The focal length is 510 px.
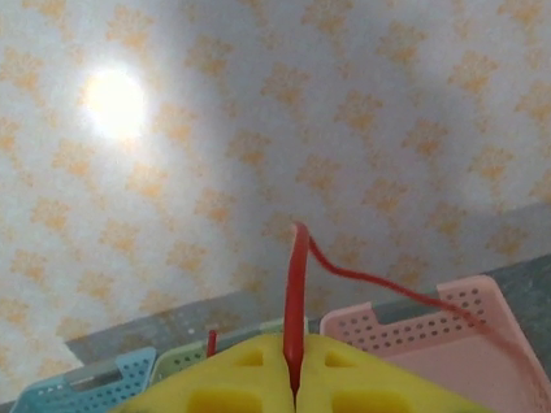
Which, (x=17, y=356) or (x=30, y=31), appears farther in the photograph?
(x=17, y=356)

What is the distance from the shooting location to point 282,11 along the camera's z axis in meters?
0.55

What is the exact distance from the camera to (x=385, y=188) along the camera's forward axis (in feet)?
2.16

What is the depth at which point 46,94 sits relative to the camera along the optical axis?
61.2 centimetres

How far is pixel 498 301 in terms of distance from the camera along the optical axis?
548 millimetres

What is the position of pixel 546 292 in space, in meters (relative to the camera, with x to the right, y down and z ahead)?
(0.345, 0.110, 0.635)

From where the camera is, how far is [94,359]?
81.9 cm

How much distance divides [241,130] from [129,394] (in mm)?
399

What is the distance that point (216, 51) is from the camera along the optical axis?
57.8cm

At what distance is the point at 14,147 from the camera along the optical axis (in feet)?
2.13

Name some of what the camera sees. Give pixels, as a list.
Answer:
- thin red cable (298,292)

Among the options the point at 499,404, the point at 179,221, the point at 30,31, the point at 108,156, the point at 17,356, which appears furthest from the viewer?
the point at 17,356

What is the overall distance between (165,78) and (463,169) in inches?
15.27

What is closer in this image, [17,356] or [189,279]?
[189,279]

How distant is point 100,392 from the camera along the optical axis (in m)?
0.73

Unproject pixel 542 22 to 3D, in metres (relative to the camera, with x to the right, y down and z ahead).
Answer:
(0.303, -0.209, 0.546)

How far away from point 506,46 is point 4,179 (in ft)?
2.12

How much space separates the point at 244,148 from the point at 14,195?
0.31m
